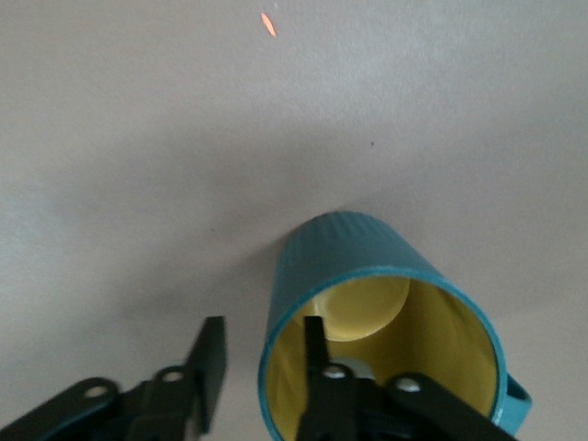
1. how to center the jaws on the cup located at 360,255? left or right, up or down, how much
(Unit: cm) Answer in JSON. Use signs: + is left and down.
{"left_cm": -3.5, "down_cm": -3.6}
